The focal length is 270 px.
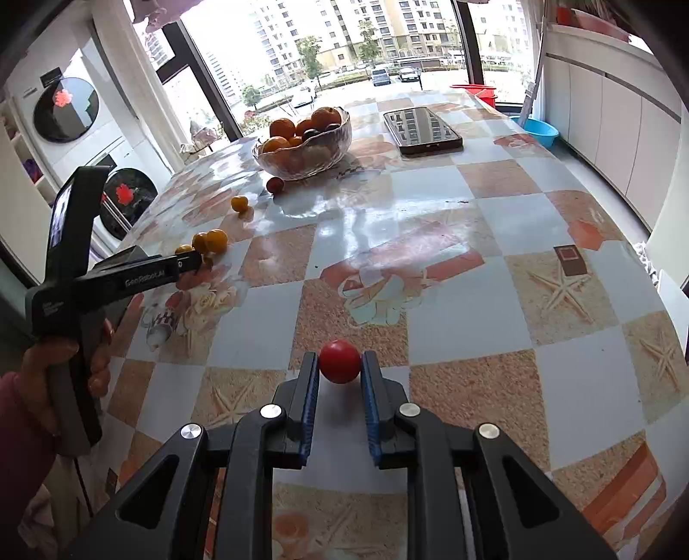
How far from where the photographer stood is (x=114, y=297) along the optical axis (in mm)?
128

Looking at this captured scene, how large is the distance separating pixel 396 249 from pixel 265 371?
0.371 ft

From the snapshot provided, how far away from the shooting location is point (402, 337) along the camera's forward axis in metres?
0.133

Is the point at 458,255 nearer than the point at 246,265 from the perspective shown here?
Yes

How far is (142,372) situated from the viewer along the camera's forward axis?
17.9cm

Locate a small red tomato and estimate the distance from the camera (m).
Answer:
[339,361], 0.114 m

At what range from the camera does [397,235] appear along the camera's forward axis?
0.179 meters

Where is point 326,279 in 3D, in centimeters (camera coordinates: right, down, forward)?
(-0.7, -1.0, 17.4)

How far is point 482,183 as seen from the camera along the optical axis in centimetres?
18.8

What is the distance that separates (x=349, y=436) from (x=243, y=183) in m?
0.351

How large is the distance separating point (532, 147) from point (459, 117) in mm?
131

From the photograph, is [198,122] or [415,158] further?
[198,122]

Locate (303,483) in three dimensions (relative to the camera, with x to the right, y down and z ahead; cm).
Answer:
(-1.6, 8.9, 10.1)

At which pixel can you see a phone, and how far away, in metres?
(422, 129), 0.267 metres

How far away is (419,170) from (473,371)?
0.192 meters

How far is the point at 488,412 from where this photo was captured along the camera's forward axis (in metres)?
0.096

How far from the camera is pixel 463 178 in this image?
0.198 meters

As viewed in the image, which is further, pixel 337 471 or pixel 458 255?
pixel 458 255

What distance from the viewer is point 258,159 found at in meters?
0.265
